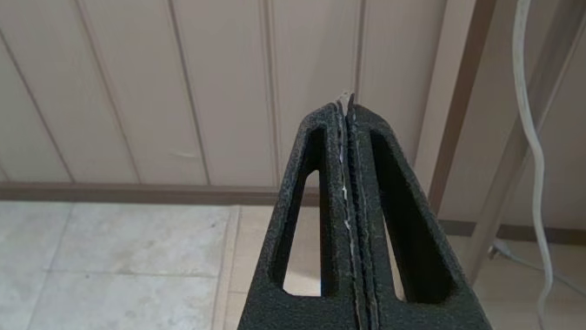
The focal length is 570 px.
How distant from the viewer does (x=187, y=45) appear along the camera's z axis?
766 millimetres

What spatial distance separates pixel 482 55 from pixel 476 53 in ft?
0.24

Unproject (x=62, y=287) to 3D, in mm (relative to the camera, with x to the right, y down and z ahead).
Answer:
(-369, 196, 908)

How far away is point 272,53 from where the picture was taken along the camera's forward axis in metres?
0.77

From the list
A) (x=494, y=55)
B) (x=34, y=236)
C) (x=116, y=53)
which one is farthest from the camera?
(x=34, y=236)

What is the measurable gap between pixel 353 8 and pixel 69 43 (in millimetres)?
390

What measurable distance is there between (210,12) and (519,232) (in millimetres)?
624

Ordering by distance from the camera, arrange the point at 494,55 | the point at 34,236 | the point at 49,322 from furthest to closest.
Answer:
the point at 34,236
the point at 49,322
the point at 494,55

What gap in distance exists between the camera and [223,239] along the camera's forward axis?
0.97 m

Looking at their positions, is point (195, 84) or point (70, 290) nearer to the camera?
point (195, 84)

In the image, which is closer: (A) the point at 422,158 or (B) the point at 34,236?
(A) the point at 422,158

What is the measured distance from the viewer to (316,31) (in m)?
0.74

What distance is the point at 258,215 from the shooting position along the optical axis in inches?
39.63

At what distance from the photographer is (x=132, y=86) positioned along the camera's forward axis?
2.713 feet

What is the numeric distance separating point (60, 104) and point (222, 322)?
415 millimetres

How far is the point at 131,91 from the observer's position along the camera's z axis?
83.3 cm

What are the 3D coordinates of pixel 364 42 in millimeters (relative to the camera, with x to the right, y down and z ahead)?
(97, -164, 753)

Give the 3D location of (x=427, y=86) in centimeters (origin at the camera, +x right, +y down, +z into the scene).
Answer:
(19.3, -11.2, 80.5)

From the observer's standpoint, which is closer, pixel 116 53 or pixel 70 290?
pixel 116 53

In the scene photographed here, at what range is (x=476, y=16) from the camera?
22.99 inches

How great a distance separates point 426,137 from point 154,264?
48.4 cm

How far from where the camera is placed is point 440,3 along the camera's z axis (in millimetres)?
700

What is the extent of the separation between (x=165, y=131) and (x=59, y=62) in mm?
189
